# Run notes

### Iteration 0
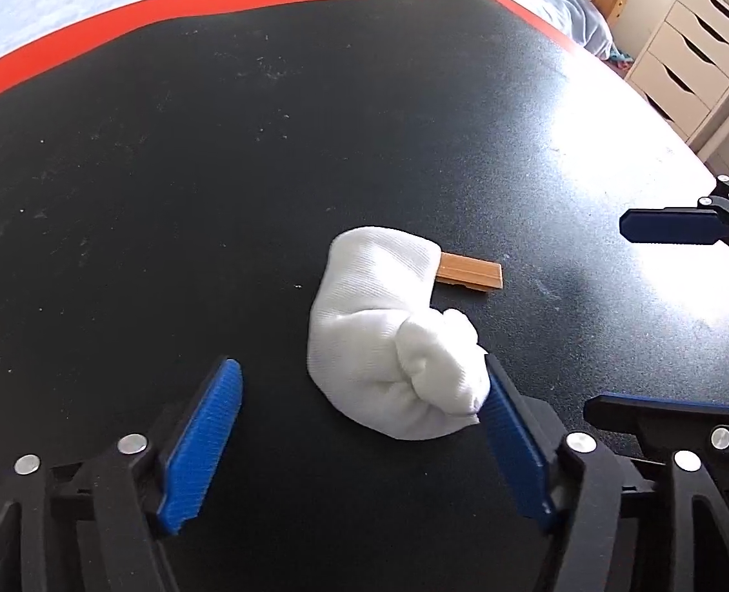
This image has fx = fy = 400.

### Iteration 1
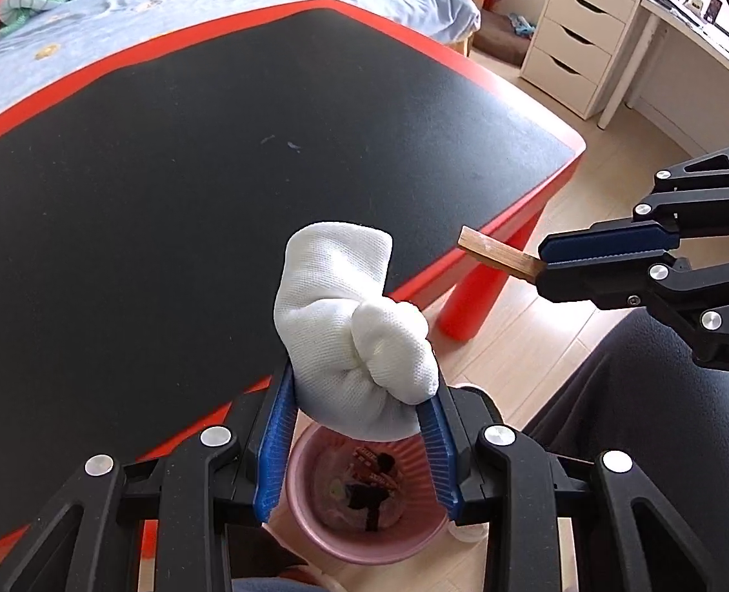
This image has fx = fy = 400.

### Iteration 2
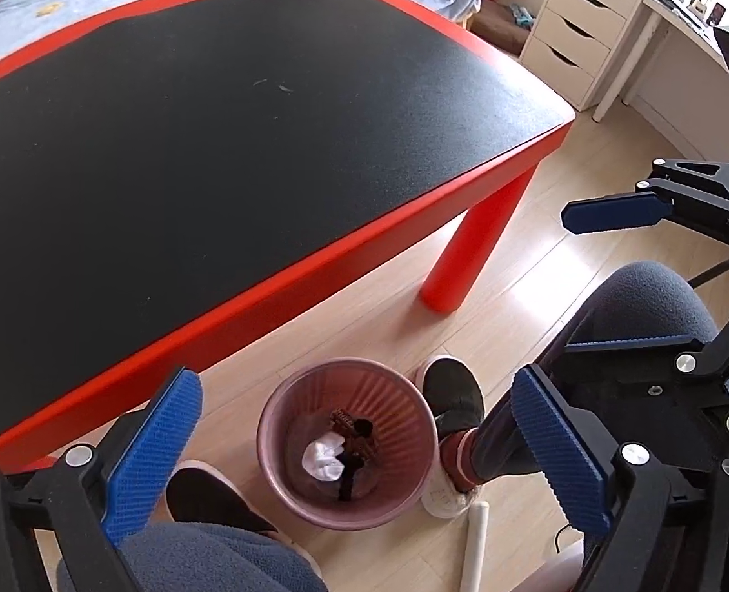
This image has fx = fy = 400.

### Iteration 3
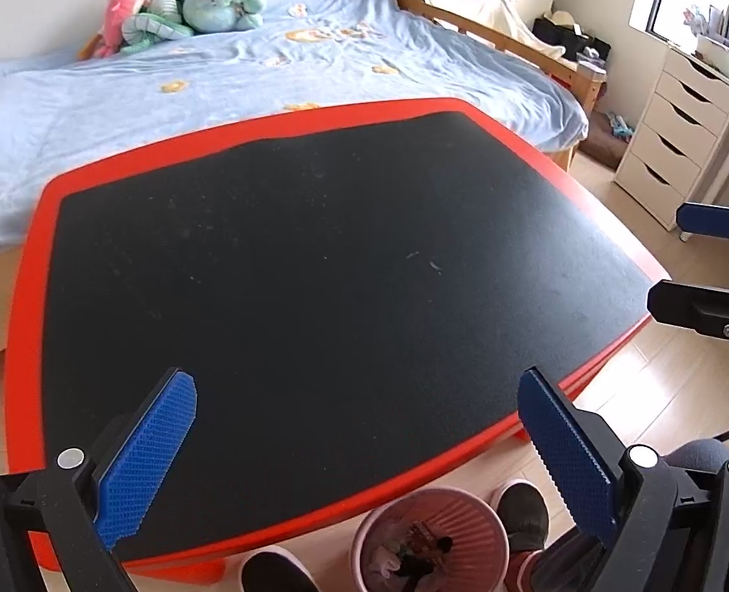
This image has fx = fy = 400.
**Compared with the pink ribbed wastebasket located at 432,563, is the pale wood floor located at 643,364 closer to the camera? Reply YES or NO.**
NO.

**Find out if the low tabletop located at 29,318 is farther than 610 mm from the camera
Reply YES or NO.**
NO.

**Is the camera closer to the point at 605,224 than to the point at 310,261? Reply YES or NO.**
NO.

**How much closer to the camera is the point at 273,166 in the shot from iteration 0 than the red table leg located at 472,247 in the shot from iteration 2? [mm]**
440

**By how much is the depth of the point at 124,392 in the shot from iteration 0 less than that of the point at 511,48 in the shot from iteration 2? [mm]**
1362

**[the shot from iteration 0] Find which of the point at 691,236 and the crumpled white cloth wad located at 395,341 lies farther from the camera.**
point at 691,236

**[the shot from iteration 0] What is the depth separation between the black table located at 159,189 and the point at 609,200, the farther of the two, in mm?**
52

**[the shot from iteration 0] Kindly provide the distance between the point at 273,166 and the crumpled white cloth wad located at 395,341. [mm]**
107

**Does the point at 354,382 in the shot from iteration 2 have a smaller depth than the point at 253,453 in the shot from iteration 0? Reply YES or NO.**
NO.

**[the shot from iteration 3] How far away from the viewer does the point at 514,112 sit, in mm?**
797

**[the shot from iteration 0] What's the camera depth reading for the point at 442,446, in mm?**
128

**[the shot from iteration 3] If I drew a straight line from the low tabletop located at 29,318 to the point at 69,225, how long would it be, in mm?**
139

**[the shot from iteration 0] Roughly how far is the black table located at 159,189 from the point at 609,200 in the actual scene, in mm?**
246

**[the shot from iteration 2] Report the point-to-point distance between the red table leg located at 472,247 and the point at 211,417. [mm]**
506

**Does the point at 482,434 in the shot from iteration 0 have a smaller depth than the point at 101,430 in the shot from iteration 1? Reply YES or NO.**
YES.

